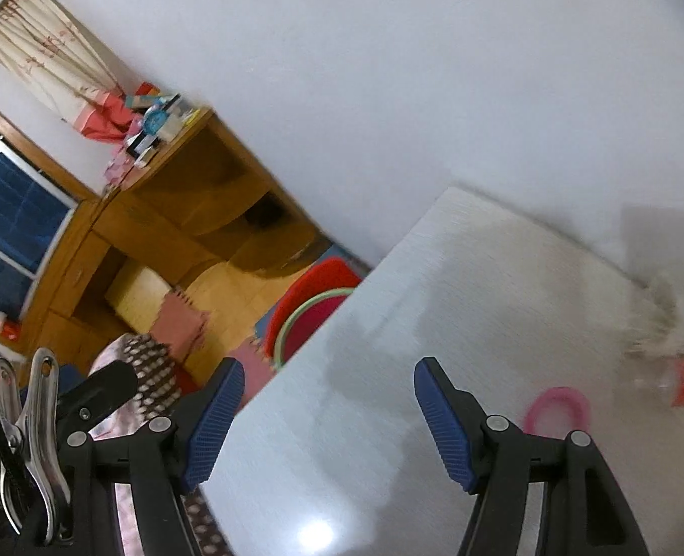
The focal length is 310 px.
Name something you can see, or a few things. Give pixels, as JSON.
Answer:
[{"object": "pink ring", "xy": [557, 409]}]

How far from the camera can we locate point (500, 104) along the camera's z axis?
0.156m

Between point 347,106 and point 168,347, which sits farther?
point 168,347

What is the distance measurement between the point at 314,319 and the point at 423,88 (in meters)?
0.548

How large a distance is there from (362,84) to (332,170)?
288 mm

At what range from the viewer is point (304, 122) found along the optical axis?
1.390ft

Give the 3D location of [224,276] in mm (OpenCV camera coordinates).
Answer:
(-666, -11, 1676)

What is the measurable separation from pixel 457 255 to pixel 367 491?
0.196 m

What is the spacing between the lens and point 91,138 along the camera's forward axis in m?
1.082

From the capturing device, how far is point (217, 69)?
44.3cm

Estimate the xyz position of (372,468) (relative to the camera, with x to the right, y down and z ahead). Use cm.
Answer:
(2.3, 13.7, 19.2)

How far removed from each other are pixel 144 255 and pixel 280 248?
0.882 m

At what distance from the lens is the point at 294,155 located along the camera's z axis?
0.622m

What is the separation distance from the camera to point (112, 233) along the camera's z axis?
4.353 feet

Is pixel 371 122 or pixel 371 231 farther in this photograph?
pixel 371 231

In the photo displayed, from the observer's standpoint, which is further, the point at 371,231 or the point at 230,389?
the point at 371,231

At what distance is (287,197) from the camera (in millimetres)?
1106

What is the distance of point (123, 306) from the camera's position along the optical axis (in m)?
1.814
